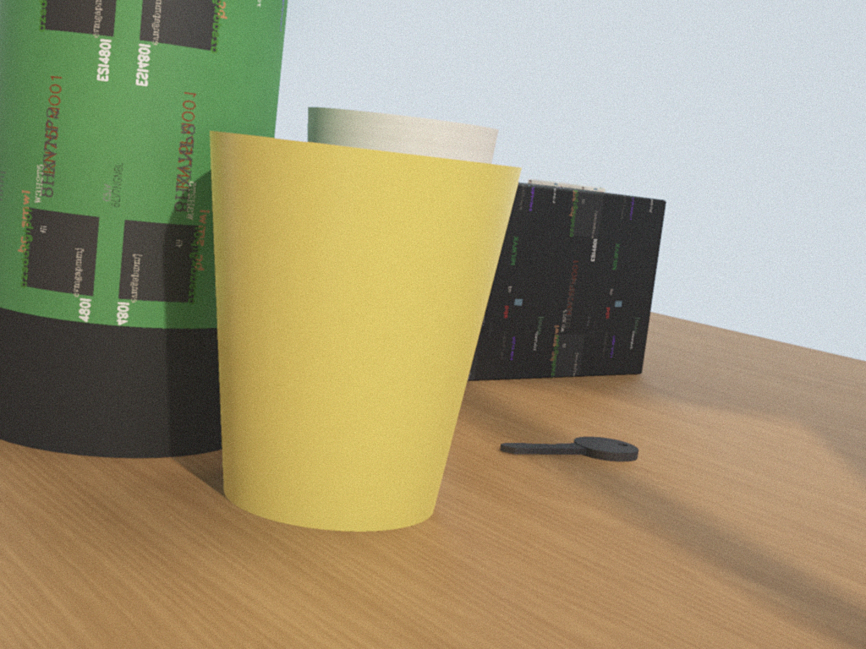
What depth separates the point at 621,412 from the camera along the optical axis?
0.520m

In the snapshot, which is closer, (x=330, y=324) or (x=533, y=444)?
(x=330, y=324)

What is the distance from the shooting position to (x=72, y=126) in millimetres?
343

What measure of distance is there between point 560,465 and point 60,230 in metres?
0.182

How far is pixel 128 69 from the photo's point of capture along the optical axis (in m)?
0.341

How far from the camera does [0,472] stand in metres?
0.330

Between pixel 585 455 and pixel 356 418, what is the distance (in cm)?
14.7

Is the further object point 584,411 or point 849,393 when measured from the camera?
point 849,393

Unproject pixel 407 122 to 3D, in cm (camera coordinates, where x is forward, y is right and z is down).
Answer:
(39.9, -0.9, -6.7)

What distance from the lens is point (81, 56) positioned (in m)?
0.340

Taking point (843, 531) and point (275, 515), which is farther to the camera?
point (843, 531)

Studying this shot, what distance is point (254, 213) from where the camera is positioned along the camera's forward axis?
0.300 metres

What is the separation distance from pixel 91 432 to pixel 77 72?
0.344ft

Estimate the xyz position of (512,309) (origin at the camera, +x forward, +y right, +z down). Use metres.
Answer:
(0.561, 0.037, -0.007)

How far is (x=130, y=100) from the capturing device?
13.48 inches

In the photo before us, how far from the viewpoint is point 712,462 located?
445mm

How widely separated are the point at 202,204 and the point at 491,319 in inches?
8.72
